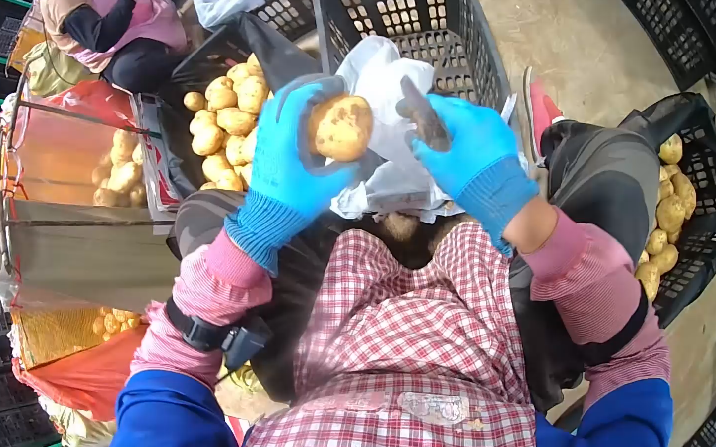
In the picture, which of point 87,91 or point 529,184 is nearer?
point 529,184

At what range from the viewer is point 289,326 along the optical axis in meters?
0.400

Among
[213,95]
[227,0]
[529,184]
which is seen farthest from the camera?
[213,95]

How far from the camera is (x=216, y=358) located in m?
0.289

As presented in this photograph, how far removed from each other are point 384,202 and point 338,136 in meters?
0.252

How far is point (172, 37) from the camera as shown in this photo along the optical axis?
0.736m

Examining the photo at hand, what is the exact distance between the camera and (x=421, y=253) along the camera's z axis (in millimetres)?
751

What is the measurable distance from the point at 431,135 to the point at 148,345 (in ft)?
1.186

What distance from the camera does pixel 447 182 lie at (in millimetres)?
246

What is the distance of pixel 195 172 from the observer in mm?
674

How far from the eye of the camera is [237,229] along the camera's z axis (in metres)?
0.255

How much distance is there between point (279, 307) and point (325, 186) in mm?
214

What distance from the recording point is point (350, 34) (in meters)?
0.671

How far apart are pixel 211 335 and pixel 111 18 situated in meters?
0.937

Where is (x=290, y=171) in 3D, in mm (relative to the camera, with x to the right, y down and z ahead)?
(-55, -43, 242)

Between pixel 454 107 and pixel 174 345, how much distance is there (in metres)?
0.347

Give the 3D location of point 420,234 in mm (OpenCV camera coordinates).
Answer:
(157, 28, 751)

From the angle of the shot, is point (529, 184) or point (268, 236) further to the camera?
point (268, 236)

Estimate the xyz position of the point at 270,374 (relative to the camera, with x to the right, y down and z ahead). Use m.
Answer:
(-0.121, 0.225, 0.398)

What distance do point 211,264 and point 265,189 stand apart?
0.092m

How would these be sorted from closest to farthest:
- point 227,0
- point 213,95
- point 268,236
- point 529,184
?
point 529,184, point 268,236, point 227,0, point 213,95

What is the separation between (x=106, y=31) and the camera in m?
0.526

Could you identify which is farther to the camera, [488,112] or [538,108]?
[538,108]
